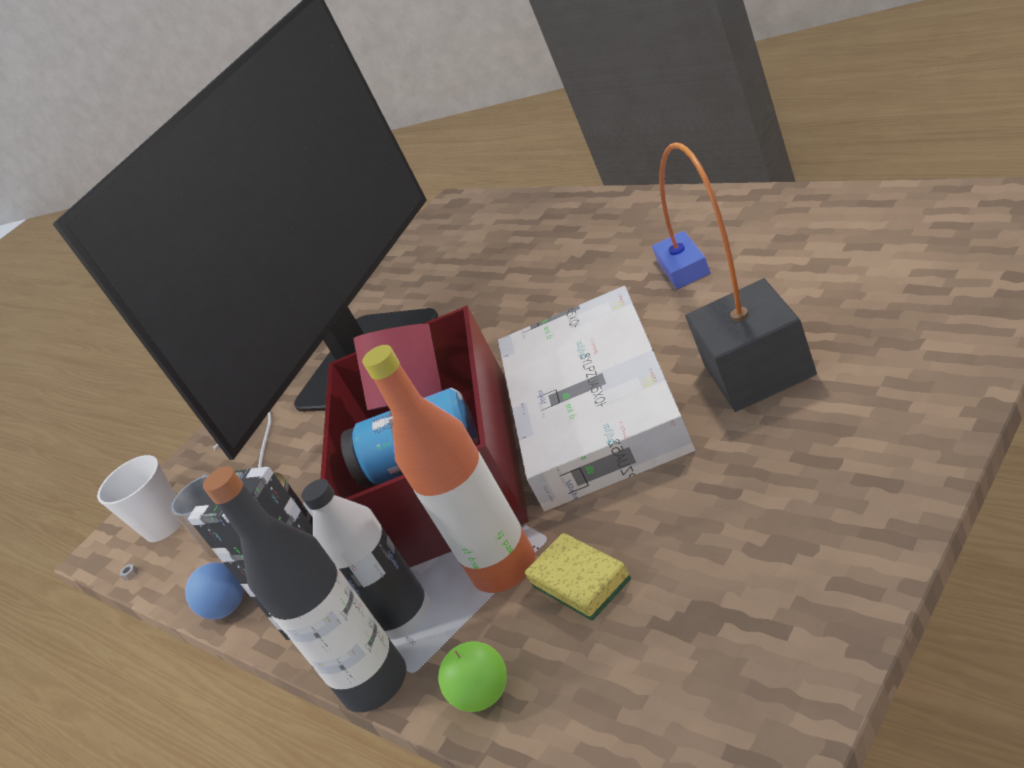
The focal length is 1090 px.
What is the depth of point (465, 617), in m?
1.14
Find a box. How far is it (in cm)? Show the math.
Location: (589, 400)
Edges: (516, 429), (660, 368)
Size in the image = √((660 - 516)² + (429 - 368)²) = 156 px
Physical size ≈ 18.0 cm
Depth = focal length × physical size / size in the image = 1090 × 18.0 / 156 = 125.8 cm
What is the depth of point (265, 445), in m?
1.57
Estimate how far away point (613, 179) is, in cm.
297.1
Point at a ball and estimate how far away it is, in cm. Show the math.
Location: (213, 591)
Edges: (195, 571), (229, 613)
Size in the image = √((229 - 195)² + (613 - 571)²) = 54 px
Physical size ≈ 6.3 cm
Depth = focal length × physical size / size in the image = 1090 × 6.3 / 54 = 127.2 cm
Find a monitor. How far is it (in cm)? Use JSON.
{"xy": [254, 226], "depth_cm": 144.6}
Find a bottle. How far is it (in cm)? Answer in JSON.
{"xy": [367, 560], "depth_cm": 109.6}
